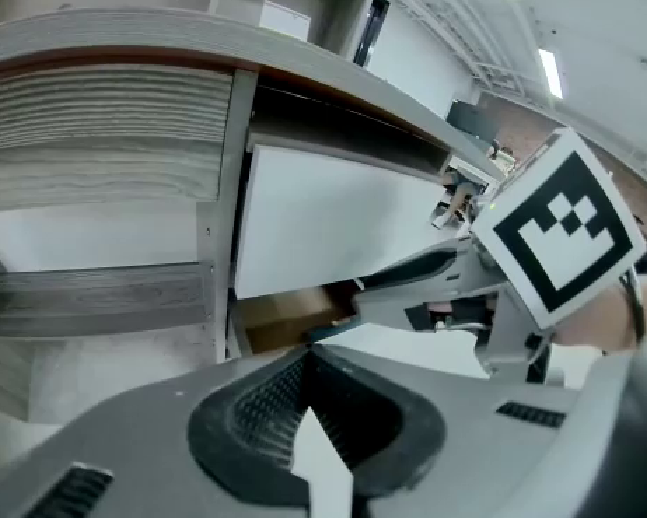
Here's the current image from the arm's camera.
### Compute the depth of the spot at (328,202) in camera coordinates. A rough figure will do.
roughly 5 inches

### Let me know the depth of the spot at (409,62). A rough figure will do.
roughly 100 inches

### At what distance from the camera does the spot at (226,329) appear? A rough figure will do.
roughly 8 inches

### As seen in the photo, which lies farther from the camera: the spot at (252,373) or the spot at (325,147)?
the spot at (325,147)

